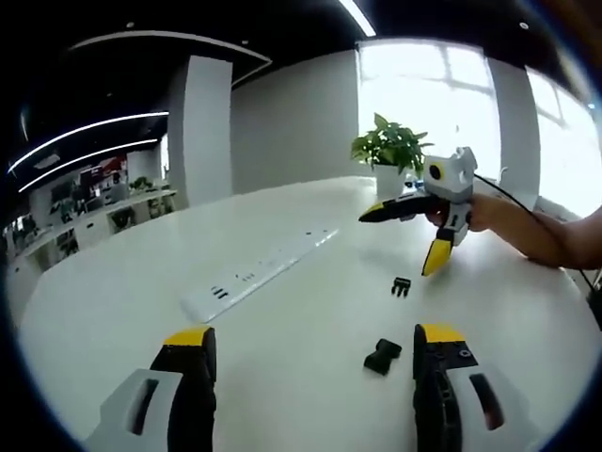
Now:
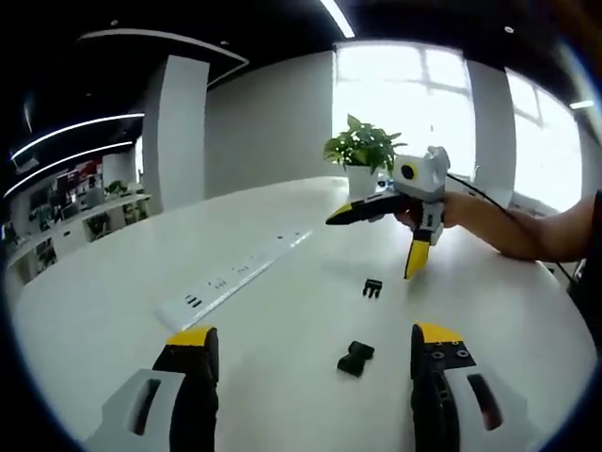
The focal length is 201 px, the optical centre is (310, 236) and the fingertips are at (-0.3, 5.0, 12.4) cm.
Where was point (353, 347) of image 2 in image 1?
[381, 344]
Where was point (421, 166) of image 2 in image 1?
[448, 166]
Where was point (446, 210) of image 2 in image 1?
[472, 211]
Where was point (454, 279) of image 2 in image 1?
[479, 281]
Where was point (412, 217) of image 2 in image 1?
[442, 219]
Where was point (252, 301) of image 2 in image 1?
[280, 295]
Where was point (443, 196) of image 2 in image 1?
[471, 197]
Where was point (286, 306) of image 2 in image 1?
[314, 301]
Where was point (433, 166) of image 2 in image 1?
[459, 166]
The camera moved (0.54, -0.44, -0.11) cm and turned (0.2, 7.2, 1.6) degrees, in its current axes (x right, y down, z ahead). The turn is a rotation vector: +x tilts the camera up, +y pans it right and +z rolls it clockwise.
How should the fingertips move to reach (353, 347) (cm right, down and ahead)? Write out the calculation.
Same point in image 1: (381, 344)
Lens distortion: too large to triangulate
Estimated depth ≈ 13.6 cm
Right of the camera ≈ 3.3 cm
Down from the camera ≈ 8.5 cm
From the fingertips = (right, down, depth) - fingertips = (3.3, 8.5, 13.6) - (-0.3, 5.0, 12.4) = (3.6, 3.5, 1.2) cm
Is that point where the fingertips would close? no
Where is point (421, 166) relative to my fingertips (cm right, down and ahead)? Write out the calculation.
Same point in image 1: (448, 166)
Lens distortion: too large to triangulate
Estimated depth ≈ 22.9 cm
Right of the camera ≈ 15.0 cm
Down from the camera ≈ -9.6 cm
From the fingertips = (right, down, depth) - fingertips = (15.0, -9.6, 22.9) - (-0.3, 5.0, 12.4) = (15.3, -14.6, 10.5) cm
Is that point where the fingertips would close? no
